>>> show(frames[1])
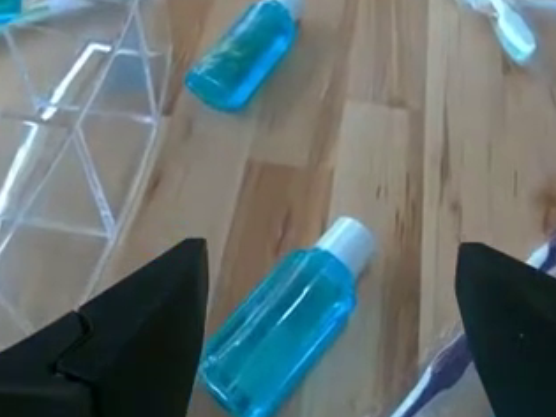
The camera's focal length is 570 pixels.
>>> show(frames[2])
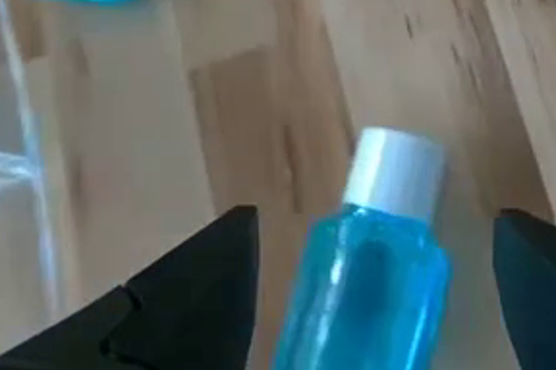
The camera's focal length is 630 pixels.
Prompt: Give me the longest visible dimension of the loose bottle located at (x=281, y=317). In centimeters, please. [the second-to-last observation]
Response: 9.6 cm.

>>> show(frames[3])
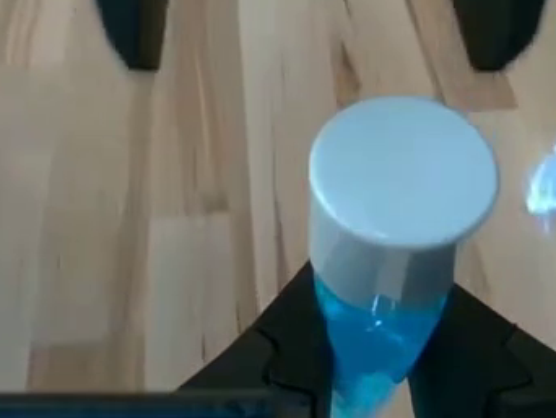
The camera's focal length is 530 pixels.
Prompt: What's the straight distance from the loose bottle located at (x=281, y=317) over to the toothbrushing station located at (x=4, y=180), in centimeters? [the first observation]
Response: 15.6 cm

